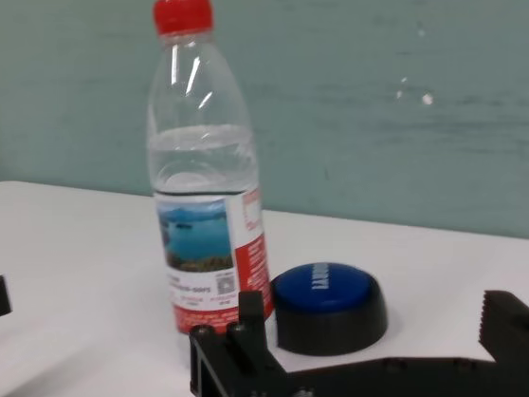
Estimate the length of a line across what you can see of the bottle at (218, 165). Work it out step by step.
Actual span ≈ 6.1 cm
Edge pixels: (150, 177), (256, 159)
Span in pixels = √((256 − 150)² + (177 − 159)²) = 108 px
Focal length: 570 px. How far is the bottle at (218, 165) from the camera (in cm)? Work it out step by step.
Distance = focal length × actual span ÷ span in pixels = 570 × 6.1 ÷ 108 = 32.2 cm
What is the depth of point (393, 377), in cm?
11.7
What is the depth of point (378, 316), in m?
0.382
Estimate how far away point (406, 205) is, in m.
0.575
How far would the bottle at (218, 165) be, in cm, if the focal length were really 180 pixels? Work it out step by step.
Distance = focal length × actual span ÷ span in pixels = 180 × 6.1 ÷ 108 = 10.2 cm
